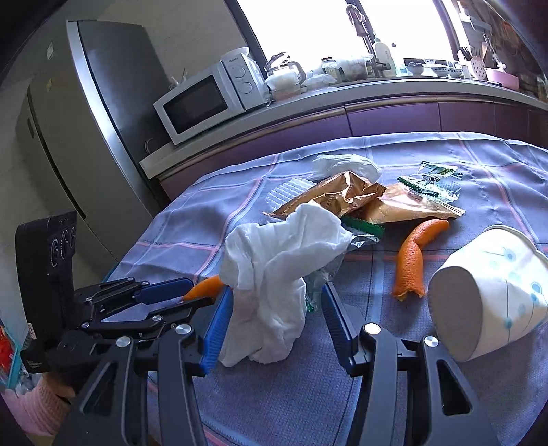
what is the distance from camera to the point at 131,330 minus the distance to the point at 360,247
-2.3 inches

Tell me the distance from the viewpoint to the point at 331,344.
4.5 inches

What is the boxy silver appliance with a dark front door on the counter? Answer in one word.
Microwave

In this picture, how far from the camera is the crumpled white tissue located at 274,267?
4.7 inches

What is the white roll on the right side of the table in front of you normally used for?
It is normally used for wiping up spills and drying hands or surfaces.

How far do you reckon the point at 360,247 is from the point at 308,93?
27.6 inches

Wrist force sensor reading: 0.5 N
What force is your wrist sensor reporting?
0.5 N

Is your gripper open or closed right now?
Open, with fingers apart

